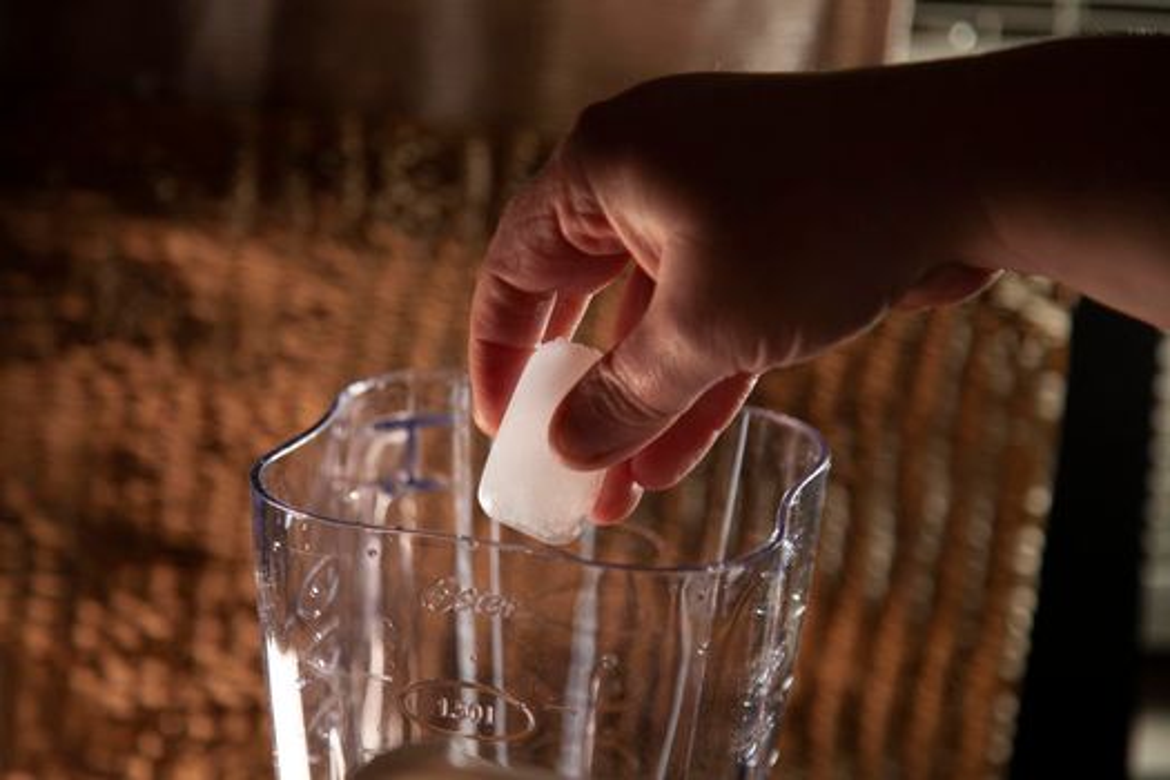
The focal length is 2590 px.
the ice cube near <531, 455> length:
45 mm
the ice cube near <531, 455> - width:
26 mm
